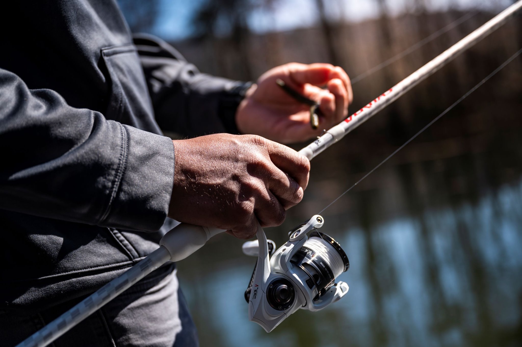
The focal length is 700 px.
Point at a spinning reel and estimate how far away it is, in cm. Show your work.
Location: (294, 274)
Opposite edges: (249, 309), (335, 241)
Size in the image = √((335 − 249)² + (309 − 241)²) = 110 px
Actual size ≈ 8.5 cm
Depth = focal length × actual size / size in the image = 700 × 8.5 / 110 = 54.1 cm
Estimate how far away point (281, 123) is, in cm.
72.1
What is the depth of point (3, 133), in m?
0.428
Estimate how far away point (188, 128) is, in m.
0.746
